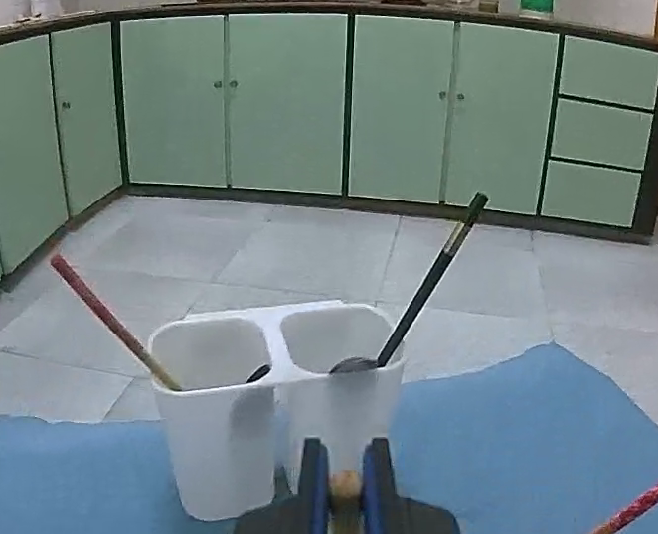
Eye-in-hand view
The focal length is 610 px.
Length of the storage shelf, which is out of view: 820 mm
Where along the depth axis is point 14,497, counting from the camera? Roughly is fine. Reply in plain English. The camera depth at point 14,497 is 0.4 metres.
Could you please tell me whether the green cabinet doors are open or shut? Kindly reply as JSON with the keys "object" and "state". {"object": "green cabinet doors", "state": "shut"}
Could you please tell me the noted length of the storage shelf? 820 mm
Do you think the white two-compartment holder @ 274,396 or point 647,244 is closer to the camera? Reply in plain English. Comparing the white two-compartment holder @ 274,396 with point 647,244, the nearer to the camera is the white two-compartment holder @ 274,396.
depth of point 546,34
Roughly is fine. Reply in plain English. Point 546,34 has a depth from the camera of 1.9 metres.
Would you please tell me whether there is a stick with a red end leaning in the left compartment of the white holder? Yes, a stick with a red end is leaning in the left compartment.
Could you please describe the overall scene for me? A white holder with two compartments stands on a blue surface, with slender stick-like items leaning in it and dark gripper jaws in front. Behind it is a pale tiled floor, with a row of green cabinets and drawers under a dark-edged countertop.
